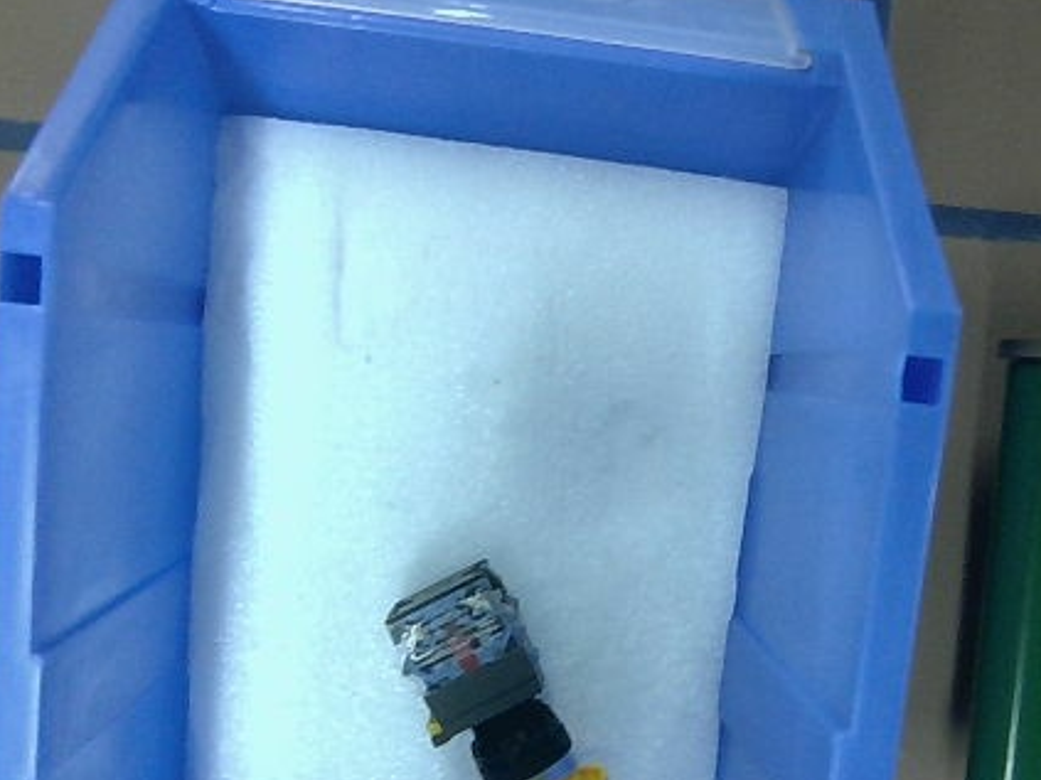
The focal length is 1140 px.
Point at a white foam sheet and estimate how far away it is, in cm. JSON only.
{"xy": [493, 353], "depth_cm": 34.8}
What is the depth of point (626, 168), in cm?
34.4
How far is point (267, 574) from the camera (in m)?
0.352
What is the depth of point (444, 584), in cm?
34.0
